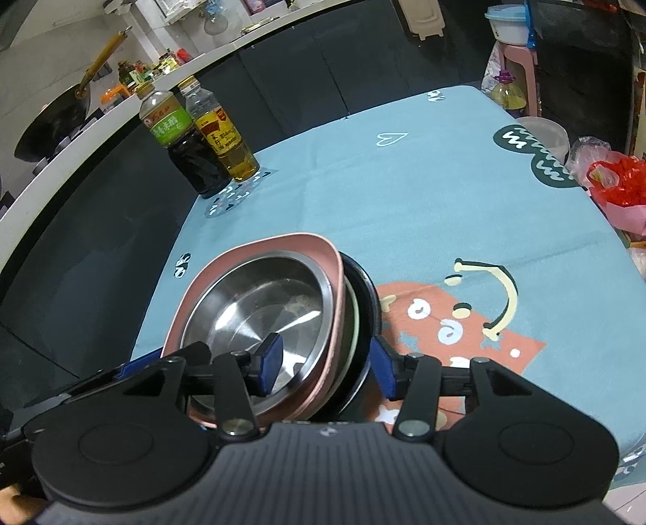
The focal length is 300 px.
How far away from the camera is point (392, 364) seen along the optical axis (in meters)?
0.10

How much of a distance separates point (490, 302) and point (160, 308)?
1.312 feet

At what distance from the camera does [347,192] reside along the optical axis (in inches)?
14.18

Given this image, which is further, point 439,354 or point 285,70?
point 285,70

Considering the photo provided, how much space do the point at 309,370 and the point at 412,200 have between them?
23.6cm

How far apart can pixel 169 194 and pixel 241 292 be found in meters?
0.58

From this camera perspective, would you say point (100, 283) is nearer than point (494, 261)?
No

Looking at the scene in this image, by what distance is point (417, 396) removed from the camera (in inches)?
2.75

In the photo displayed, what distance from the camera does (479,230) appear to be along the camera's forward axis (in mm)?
246

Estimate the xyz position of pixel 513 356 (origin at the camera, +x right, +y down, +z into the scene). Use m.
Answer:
(0.129, 0.060, 0.170)

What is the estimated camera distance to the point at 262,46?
117.3 centimetres

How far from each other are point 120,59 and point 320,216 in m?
1.63

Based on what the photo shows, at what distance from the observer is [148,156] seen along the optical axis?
0.58 meters

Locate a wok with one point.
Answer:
(52, 120)

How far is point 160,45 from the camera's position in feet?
3.85

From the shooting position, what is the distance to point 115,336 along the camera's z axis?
425 mm

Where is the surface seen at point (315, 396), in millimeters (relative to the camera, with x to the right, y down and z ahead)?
(-4, 55, 120)

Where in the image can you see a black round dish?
(369,299)

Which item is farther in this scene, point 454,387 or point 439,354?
point 439,354
